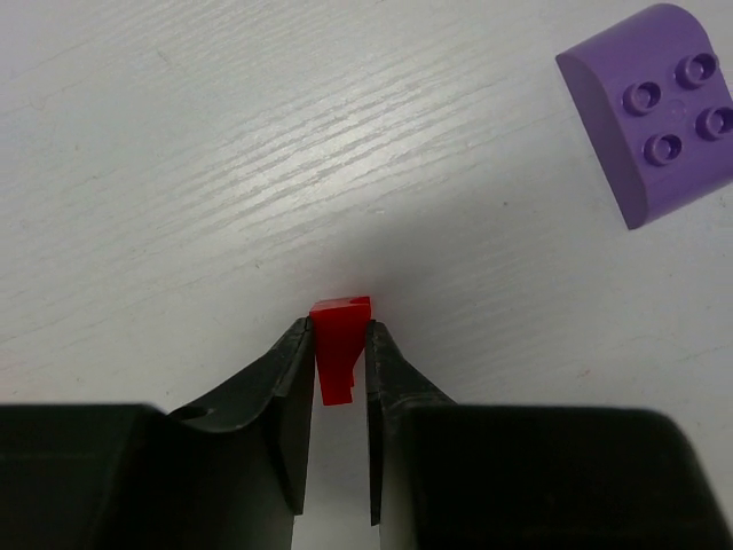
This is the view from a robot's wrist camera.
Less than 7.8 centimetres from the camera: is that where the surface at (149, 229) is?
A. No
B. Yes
A
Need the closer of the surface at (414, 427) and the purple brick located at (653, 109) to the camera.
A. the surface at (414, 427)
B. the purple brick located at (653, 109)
A
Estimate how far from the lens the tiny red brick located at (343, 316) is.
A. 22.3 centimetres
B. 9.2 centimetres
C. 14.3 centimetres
C
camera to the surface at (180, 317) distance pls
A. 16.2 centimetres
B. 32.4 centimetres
A
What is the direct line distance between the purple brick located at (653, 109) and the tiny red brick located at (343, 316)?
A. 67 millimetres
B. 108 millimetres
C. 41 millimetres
B
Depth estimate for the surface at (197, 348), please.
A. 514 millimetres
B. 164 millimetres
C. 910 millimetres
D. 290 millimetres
B
